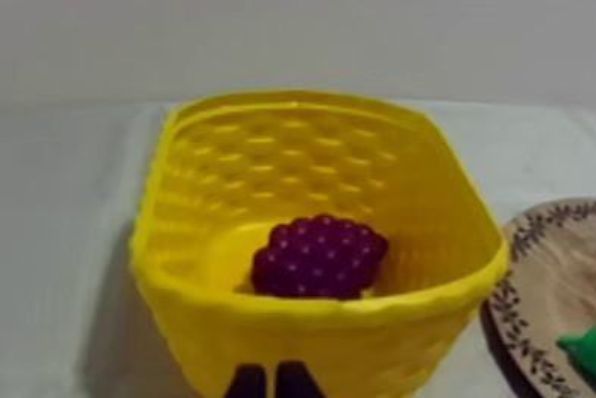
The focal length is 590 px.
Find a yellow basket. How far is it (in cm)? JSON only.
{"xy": [270, 155], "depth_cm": 45.2}
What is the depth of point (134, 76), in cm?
66.0
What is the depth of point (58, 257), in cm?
45.0
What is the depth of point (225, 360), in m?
0.269
